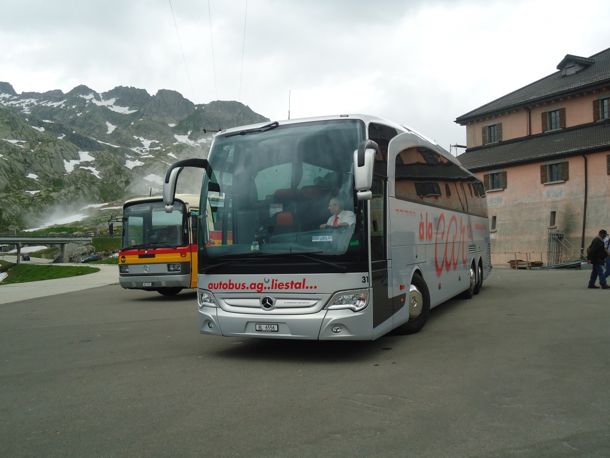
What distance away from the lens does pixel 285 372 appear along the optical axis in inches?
257

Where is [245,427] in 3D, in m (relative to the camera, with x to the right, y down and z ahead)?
(-0.48, 1.61, 4.49)

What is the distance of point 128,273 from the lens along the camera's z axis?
16125mm

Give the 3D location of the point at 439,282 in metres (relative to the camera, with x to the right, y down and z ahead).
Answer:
(2.53, 1.00, 10.44)

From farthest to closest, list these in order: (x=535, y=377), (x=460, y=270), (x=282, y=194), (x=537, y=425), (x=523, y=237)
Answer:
(x=523, y=237) > (x=460, y=270) > (x=282, y=194) > (x=535, y=377) > (x=537, y=425)

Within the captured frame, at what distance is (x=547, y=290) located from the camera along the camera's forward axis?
16250mm

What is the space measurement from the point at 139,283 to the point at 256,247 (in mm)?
9863

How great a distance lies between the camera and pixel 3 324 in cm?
1184

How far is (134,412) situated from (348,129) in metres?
4.21

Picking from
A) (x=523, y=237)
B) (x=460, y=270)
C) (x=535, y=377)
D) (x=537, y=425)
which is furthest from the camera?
(x=523, y=237)

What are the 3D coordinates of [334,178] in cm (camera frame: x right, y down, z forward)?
(37, -63, 698)

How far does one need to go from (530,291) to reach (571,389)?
11.3 m

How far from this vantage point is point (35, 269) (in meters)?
55.6

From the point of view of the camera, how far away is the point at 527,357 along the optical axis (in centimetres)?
699

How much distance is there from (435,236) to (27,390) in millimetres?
7081

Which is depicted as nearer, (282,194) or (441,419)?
(441,419)

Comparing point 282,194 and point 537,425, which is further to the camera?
point 282,194

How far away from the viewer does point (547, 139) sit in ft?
129

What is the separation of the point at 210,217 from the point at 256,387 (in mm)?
2607

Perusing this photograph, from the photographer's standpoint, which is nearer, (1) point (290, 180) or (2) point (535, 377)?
(2) point (535, 377)

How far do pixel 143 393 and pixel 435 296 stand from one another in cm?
600

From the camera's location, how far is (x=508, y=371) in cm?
629

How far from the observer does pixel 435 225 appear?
10.3 m
